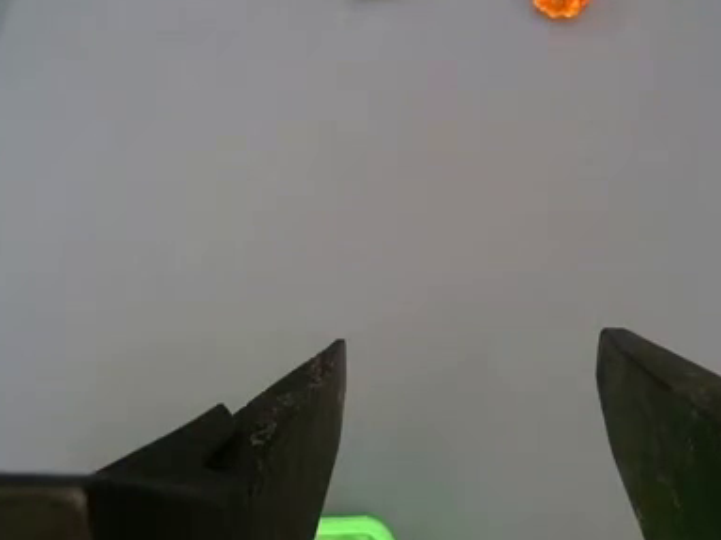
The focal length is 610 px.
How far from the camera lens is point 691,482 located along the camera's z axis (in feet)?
0.240

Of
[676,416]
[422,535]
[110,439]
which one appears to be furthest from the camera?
[110,439]

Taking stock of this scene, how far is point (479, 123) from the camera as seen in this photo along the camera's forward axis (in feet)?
0.798

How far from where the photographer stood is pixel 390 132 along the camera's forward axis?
24.9 cm

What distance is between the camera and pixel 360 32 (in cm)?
25.8

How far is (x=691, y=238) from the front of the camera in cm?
22.2

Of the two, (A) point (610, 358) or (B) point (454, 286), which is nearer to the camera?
(A) point (610, 358)

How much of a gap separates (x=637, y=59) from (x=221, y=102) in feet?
0.571

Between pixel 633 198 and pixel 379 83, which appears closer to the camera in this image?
pixel 633 198

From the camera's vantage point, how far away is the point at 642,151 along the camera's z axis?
0.230m

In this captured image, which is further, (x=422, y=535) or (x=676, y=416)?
(x=422, y=535)

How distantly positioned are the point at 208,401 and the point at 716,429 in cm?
20.7

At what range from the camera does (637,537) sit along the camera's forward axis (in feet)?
0.690

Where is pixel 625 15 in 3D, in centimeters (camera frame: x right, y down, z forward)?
(10.9, -10.4, 24.0)

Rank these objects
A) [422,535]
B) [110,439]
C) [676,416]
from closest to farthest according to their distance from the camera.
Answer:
[676,416] → [422,535] → [110,439]

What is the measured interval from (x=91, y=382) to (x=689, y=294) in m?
0.237

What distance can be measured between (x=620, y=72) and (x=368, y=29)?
4.18 inches

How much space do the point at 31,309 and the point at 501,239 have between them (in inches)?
7.76

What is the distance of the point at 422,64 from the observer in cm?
25.1

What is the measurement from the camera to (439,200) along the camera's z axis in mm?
241

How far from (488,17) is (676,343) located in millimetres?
151

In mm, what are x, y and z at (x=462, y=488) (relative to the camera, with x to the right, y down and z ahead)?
(38, 80, 223)

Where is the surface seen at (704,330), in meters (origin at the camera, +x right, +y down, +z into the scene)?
(0.127, 0.022, 0.216)
